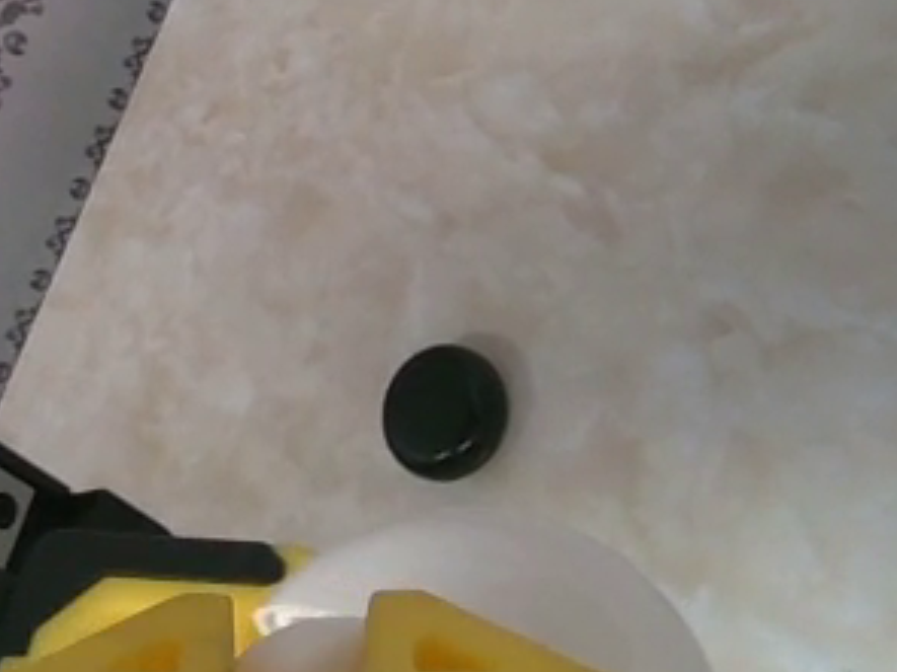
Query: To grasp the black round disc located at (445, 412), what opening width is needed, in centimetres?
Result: approx. 4.8 cm
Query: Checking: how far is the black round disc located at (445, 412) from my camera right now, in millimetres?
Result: approx. 424 mm
